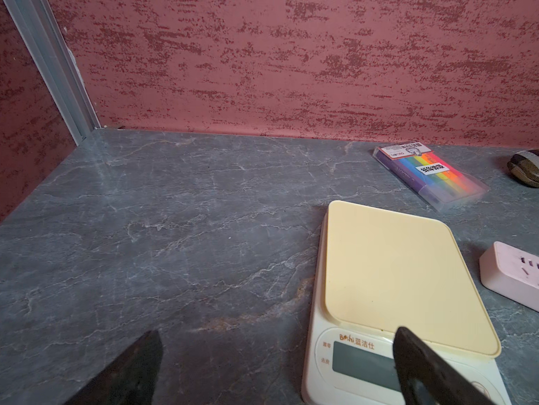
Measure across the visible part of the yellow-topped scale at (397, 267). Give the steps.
Real span ~ 13.8 cm
Edge pixels: (310, 309), (485, 309)
Apparent span = 485 - 310 = 175 px
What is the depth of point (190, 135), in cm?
39.4
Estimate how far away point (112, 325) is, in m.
0.184
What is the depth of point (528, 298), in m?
0.220
